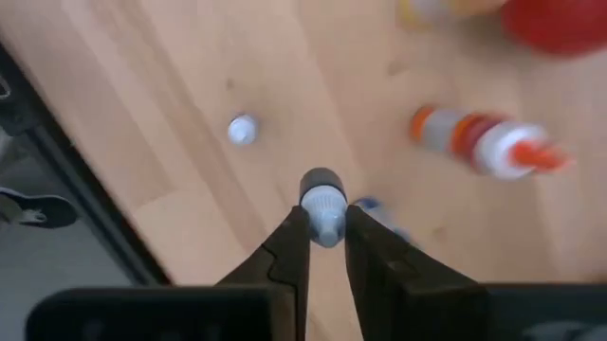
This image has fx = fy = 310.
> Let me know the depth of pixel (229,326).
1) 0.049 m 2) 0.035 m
2) 0.035 m
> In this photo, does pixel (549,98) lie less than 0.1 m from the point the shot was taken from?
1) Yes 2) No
2) No
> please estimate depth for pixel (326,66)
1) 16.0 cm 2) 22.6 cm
2) 22.6 cm
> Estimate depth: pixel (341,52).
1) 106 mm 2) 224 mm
2) 224 mm
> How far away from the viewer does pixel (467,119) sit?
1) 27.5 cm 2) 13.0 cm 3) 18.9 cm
3) 18.9 cm
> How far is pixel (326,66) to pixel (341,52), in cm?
1.5 cm
